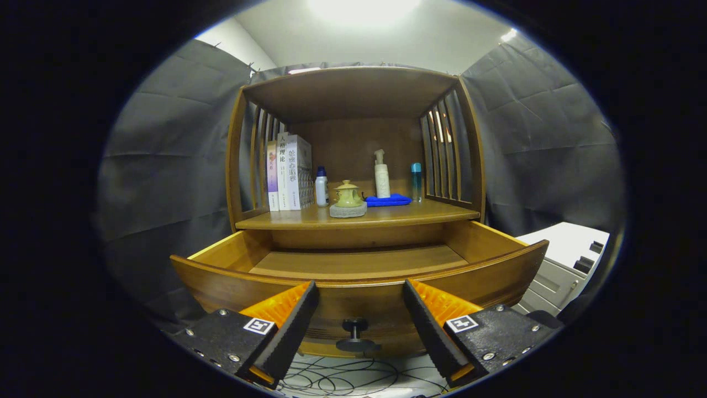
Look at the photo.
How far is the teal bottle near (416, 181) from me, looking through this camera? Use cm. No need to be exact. Around 58 cm.
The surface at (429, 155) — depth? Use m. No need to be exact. Around 0.61 m.
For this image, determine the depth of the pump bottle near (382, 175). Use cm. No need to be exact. Around 58 cm.
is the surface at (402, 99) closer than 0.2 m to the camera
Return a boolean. False
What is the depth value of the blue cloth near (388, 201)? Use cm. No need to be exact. Around 51 cm.
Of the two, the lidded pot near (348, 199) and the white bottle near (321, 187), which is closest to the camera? The lidded pot.
